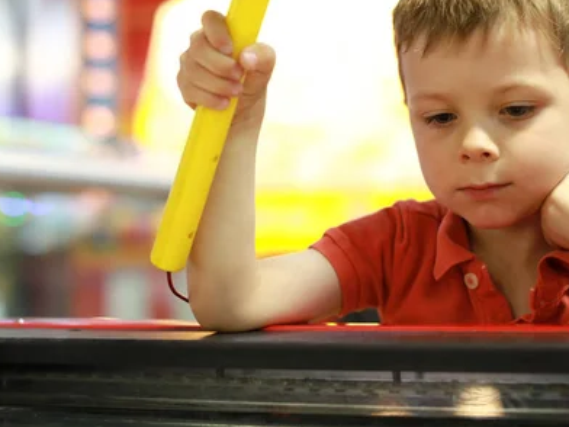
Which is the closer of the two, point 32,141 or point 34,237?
point 32,141

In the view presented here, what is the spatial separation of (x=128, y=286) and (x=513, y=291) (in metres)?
2.77

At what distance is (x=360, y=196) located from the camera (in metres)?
3.35

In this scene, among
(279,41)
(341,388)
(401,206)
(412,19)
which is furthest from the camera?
(279,41)

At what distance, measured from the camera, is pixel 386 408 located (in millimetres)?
629

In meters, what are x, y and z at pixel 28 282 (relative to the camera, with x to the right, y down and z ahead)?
(-0.90, 0.24, 3.34)

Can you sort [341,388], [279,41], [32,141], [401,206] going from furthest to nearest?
[279,41], [32,141], [401,206], [341,388]

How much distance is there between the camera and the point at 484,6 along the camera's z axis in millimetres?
789

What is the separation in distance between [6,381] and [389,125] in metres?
2.72

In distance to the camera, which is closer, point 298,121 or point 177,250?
point 177,250

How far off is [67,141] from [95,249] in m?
0.83

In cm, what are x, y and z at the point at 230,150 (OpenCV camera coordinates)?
(-5, -5, 81)

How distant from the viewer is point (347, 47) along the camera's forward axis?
3409mm

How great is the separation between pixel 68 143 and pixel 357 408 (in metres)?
2.46

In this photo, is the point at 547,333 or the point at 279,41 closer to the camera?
the point at 547,333

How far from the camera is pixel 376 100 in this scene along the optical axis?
11.1 ft

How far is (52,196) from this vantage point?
3.52m

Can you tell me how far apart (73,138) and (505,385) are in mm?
2622

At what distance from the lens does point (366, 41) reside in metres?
3.40

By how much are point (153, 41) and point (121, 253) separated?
2.75 ft

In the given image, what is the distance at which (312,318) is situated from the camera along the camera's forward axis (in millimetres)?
898

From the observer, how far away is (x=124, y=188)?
221 centimetres

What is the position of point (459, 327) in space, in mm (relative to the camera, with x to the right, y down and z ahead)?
(132, 86, 707)
